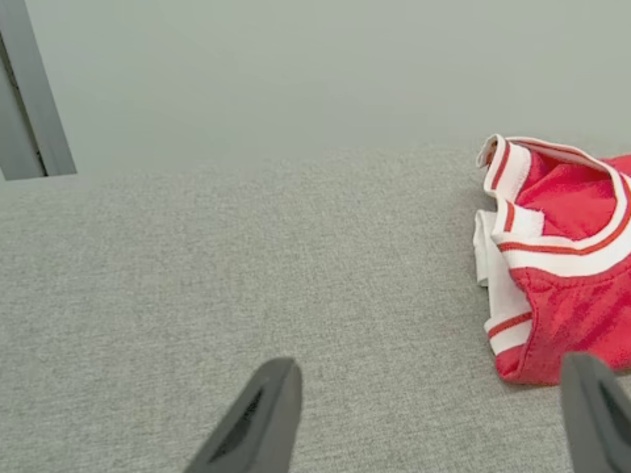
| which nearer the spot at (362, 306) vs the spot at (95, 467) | The spot at (95, 467). |
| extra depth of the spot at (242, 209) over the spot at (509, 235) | 13.8 cm. |
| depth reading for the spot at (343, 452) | 22.5 cm. |
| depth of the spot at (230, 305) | 30.4 cm. |
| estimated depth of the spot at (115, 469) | 22.5 cm. |
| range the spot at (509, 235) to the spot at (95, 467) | 17.5 cm. |
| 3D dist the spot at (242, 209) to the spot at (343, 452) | 19.7 cm. |
